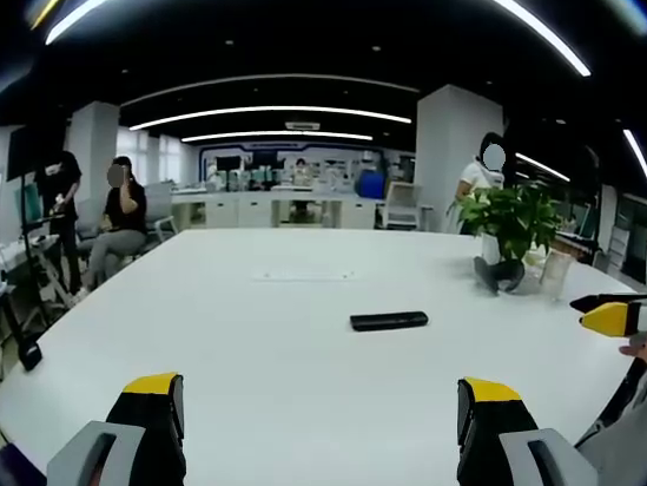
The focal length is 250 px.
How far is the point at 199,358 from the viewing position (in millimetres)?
308

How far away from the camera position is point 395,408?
0.24 m

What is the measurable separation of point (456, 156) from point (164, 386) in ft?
9.56

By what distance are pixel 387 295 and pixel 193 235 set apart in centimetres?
84.6

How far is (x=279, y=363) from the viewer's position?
0.32 meters

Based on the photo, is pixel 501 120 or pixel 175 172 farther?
pixel 175 172

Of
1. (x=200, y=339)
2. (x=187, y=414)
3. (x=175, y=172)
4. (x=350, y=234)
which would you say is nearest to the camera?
(x=187, y=414)

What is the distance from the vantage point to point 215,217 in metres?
2.44

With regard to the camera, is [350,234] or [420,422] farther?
[350,234]

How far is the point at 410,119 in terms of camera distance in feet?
12.82

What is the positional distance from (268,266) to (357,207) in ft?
6.78

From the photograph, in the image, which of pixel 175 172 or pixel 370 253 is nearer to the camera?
pixel 370 253

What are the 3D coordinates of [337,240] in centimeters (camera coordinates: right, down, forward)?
(5.6, -1.1, 98.8)

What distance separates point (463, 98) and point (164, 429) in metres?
3.19

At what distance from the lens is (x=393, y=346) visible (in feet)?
1.21

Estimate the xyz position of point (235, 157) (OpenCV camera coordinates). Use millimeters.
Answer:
(-1726, -1687, 4479)

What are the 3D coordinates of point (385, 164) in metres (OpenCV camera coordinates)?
(1.229, -1.554, 4.656)

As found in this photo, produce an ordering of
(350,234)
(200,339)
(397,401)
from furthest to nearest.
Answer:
(350,234) > (200,339) > (397,401)

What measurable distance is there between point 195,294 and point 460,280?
691 mm

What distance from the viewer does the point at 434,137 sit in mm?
2648

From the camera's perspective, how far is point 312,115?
4464mm

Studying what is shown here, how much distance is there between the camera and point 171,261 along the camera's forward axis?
675 mm

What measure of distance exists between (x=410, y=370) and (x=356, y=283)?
11.91 inches
